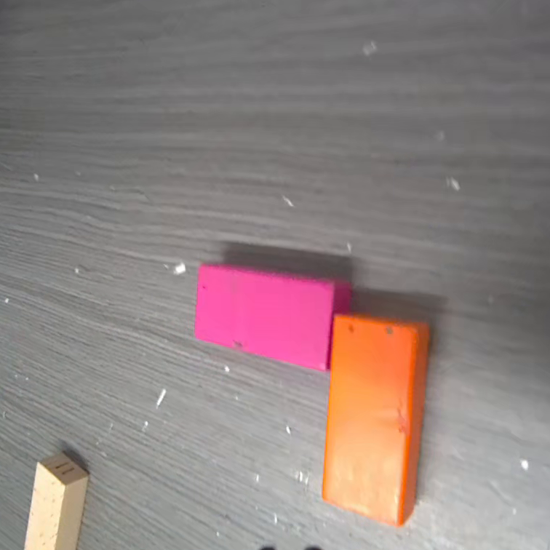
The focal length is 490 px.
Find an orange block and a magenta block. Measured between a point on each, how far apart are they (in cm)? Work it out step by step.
Orange block: at (380, 349), depth ≈ 15.5 cm
Magenta block: at (263, 313), depth ≈ 17.7 cm
Difference in the image plane ≈ 4.0 cm
Depth difference = 17.7 - 15.5 = 2.2 cm
Straight-line distance = √(difference in the image plane² + depth difference²) = √(4.0² + 2.2²) = 4.6 cm
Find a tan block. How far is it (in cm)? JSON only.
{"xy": [60, 479], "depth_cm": 25.0}
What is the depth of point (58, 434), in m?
0.27
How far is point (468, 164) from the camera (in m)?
0.15
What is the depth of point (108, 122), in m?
0.24
